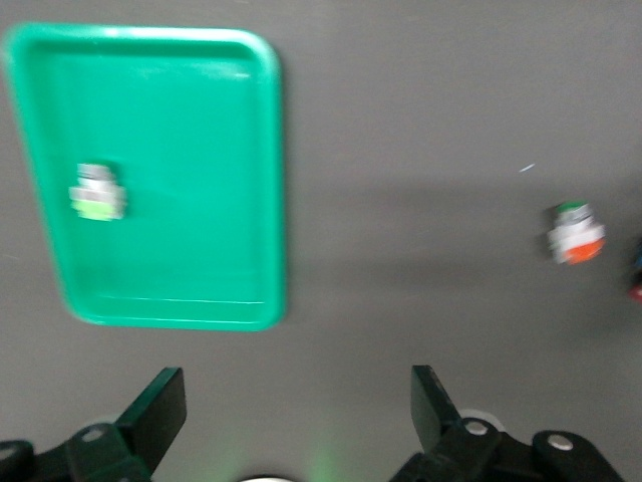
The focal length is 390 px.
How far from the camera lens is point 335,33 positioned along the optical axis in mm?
383

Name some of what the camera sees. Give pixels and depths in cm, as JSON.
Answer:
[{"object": "green tray", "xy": [232, 151], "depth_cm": 42.7}]

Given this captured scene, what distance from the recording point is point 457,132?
0.414m

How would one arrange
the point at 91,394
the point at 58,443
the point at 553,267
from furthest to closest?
the point at 58,443 > the point at 91,394 > the point at 553,267

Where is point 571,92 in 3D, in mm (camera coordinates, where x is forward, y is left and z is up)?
(396, -254, 157)

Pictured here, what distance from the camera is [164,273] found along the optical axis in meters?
0.485

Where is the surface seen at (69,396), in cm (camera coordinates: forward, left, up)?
(56.6, 37.4, -22.2)

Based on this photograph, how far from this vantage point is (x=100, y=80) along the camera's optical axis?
40.4 cm

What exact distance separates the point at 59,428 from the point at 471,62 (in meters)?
0.751

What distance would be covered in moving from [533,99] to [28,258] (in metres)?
0.620

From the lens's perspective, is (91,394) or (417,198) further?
(91,394)

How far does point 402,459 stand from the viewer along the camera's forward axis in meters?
0.591

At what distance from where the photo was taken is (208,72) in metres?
0.398

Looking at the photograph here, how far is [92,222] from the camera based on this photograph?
0.459m

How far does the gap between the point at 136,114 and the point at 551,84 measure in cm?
43.5

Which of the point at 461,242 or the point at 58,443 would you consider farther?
the point at 58,443

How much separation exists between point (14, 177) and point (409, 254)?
1.550ft

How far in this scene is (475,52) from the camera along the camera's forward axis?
386 mm
